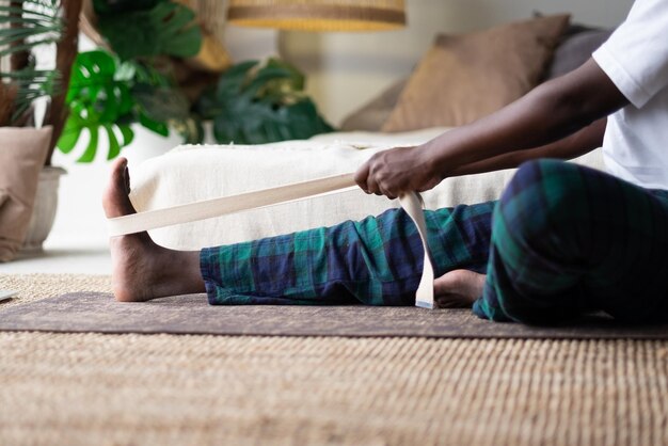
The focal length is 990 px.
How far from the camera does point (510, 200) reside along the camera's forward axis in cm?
117

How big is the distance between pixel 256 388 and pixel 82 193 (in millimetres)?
3188

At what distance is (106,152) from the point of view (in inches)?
160

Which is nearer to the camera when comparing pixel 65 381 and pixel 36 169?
pixel 65 381

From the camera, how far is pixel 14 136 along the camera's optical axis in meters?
2.84

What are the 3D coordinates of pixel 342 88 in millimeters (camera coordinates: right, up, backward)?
(33, 560, -4121)

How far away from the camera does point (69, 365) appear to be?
1177mm

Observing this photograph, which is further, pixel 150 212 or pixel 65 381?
pixel 150 212

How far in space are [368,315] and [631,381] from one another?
51 cm

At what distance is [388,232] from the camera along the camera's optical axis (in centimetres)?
157

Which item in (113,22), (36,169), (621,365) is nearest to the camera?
(621,365)

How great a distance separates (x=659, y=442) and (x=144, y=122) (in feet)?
9.62

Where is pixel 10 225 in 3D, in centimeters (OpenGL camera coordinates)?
(-91, -1, -280)

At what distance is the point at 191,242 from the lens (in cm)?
192

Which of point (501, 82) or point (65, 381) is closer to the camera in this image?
point (65, 381)

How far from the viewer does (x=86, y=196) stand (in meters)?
4.06

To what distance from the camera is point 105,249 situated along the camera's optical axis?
3.32m

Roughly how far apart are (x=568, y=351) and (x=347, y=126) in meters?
2.50

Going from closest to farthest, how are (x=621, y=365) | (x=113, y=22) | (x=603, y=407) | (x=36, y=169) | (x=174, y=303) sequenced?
(x=603, y=407) < (x=621, y=365) < (x=174, y=303) < (x=36, y=169) < (x=113, y=22)

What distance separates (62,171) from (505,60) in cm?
148

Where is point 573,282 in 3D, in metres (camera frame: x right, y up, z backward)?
(0.30, -0.07, -1.24)

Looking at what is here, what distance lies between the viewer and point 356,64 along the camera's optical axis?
13.5ft

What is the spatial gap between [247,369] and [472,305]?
1.73 feet
